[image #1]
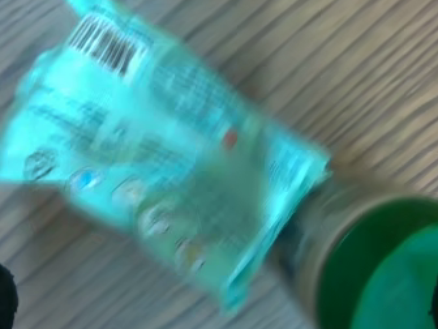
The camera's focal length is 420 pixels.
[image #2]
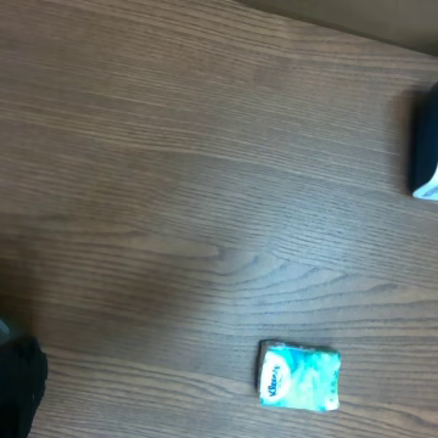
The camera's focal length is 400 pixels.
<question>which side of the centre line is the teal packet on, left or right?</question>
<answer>right</answer>
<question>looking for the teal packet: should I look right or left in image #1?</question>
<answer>left</answer>
